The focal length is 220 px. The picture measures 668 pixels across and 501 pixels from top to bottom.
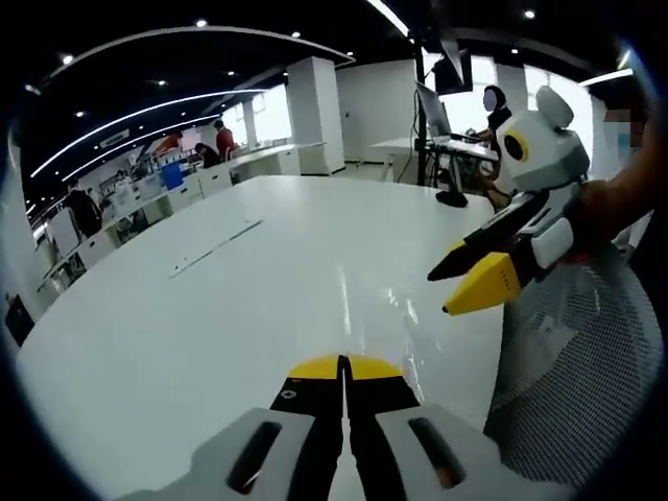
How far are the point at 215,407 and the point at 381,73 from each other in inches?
209.03

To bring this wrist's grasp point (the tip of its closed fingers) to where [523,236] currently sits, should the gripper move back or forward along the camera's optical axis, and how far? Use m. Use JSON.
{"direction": "back", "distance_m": 0.025}

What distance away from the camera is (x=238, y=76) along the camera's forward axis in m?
3.773

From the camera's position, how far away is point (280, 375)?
21.3 centimetres

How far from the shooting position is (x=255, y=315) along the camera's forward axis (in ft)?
0.962

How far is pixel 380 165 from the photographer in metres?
4.679

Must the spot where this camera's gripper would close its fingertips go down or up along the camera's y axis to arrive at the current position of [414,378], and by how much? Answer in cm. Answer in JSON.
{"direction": "down", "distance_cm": 8.3}

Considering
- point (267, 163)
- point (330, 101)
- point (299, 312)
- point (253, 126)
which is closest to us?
point (299, 312)

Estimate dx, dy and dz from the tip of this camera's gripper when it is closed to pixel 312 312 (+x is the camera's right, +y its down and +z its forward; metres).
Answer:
(-0.034, 0.033, 0.169)

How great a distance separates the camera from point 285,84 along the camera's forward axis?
4256 millimetres

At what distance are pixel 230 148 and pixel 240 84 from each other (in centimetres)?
234.2

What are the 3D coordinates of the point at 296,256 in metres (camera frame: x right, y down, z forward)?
(-0.082, 0.010, 0.418)

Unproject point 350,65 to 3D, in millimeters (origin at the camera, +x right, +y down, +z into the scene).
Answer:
(240, -4236, 3707)

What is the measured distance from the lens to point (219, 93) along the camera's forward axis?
3862 mm

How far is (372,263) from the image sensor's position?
0.376m

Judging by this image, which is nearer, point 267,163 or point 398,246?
point 398,246

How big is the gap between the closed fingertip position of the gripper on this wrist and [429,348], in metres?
0.158

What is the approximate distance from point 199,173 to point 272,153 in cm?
109.8

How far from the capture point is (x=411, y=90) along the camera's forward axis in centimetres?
344.6

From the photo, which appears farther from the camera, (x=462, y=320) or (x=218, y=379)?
(x=462, y=320)

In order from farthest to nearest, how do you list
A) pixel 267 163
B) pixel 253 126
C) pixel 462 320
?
1. pixel 253 126
2. pixel 267 163
3. pixel 462 320

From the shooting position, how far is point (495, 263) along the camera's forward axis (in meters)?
0.103

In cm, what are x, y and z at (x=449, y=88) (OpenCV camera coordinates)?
(84.4, -125.3, 119.5)

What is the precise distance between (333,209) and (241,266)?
0.306 metres

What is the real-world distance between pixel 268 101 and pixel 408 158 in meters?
4.779

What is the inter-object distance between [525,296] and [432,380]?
17.7 cm

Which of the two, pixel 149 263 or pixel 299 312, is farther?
pixel 149 263
